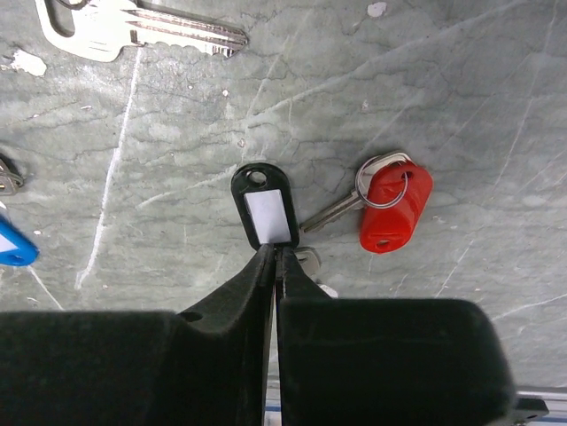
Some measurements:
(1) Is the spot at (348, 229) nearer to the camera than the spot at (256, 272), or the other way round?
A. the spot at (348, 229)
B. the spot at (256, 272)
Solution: B. the spot at (256, 272)
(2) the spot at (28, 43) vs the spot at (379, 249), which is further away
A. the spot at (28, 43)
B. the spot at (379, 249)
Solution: B. the spot at (379, 249)
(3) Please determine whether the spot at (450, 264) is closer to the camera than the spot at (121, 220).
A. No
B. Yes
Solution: A. No
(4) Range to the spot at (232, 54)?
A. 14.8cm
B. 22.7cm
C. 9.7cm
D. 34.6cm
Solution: C. 9.7cm
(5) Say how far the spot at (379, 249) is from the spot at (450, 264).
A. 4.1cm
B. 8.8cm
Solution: A. 4.1cm
